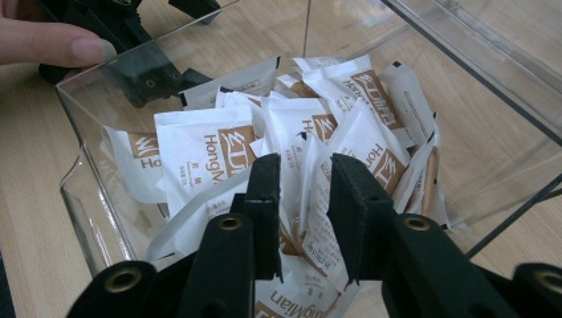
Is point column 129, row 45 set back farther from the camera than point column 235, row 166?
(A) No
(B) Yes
B
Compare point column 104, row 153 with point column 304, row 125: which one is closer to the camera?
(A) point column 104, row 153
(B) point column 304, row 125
A
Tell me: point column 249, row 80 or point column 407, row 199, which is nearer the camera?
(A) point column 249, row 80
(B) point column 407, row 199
B
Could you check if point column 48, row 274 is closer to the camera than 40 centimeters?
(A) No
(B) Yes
B
